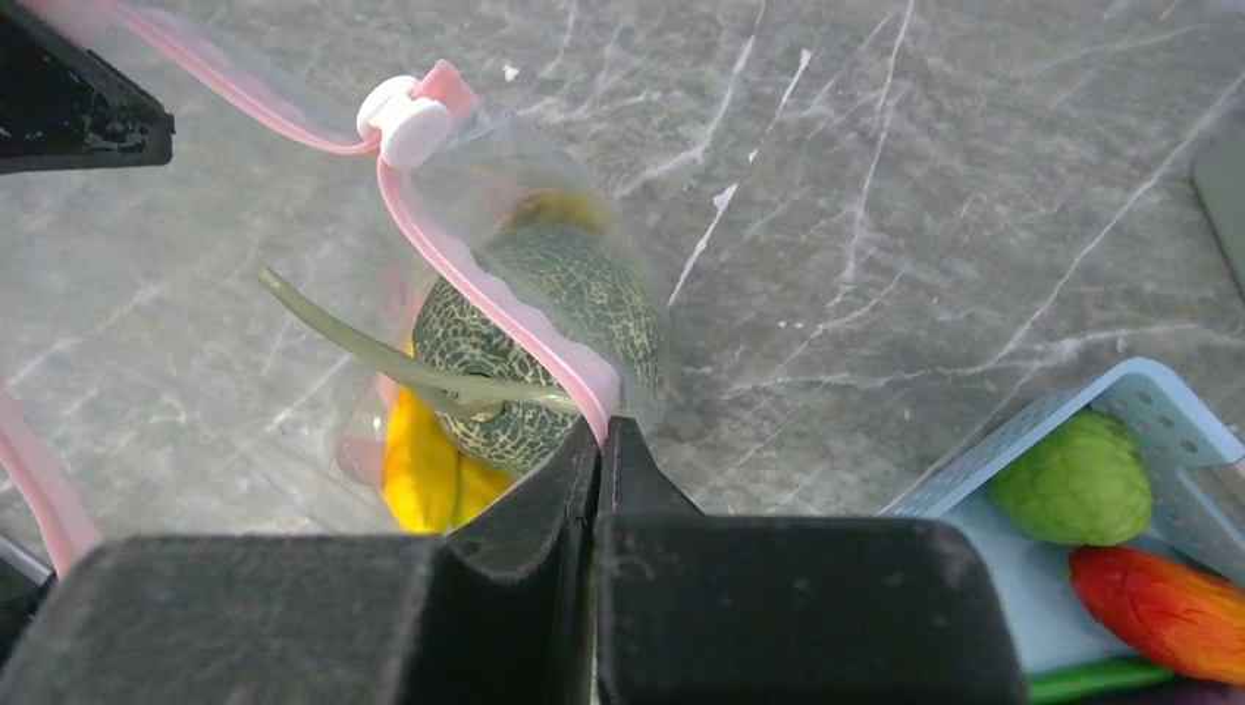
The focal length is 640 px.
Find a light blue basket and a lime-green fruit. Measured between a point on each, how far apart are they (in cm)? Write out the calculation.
Light blue basket: at (1138, 392), depth: about 31.5 cm
Lime-green fruit: at (1069, 491), depth: about 31.5 cm
Gap across the image: about 6.0 cm
Depth gap = 31.5 - 31.5 = 0.0 cm
Distance = sqrt(gap across the image^2 + depth gap^2) = sqrt(6.0^2 + 0.0^2) = 6.0 cm
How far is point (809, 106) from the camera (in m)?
0.432
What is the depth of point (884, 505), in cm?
37.9
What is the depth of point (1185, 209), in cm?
40.4
